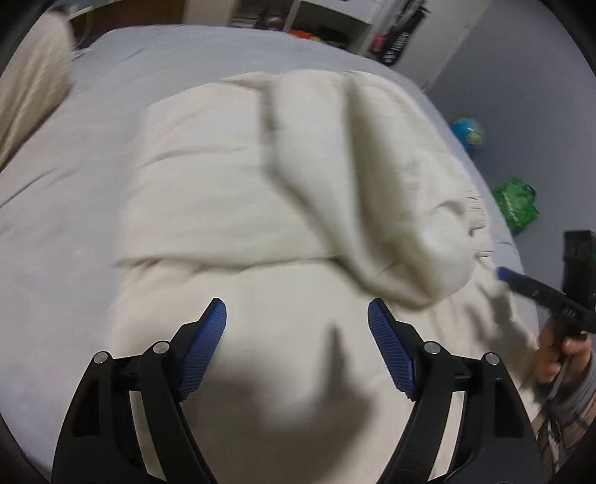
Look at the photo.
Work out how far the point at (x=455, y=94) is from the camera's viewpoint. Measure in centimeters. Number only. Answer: 136.1
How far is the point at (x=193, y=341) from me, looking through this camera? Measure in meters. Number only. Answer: 0.076
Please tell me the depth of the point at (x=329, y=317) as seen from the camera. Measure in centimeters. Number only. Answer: 15.2
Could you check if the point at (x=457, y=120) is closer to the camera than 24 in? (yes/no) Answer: no
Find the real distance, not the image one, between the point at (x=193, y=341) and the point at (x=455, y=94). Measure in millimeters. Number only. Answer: 2395
